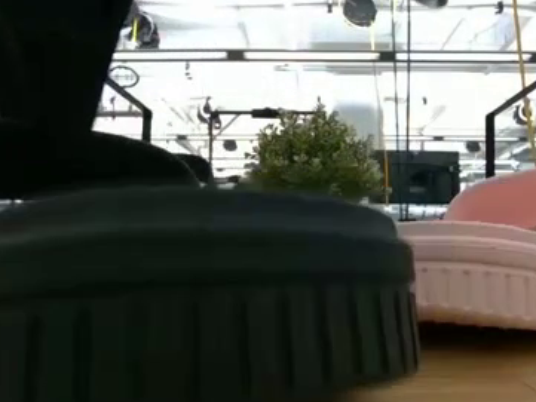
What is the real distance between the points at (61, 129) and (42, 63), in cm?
2.1
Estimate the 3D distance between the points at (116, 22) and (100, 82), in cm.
1.9
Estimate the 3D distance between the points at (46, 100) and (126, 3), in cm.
3.8
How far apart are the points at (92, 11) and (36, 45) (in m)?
0.019
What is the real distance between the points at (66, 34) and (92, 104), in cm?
2.2
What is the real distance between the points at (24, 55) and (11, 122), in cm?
5.0
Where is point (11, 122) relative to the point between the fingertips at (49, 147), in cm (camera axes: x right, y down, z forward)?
-1.7, -1.0, 0.6
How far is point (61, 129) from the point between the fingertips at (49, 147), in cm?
2.4
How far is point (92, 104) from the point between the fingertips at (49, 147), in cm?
3.0
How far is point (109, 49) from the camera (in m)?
0.150
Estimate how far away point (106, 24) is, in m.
0.146
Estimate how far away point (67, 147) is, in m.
0.153
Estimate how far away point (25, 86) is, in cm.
14.3
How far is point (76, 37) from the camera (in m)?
0.142
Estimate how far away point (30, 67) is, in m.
0.137
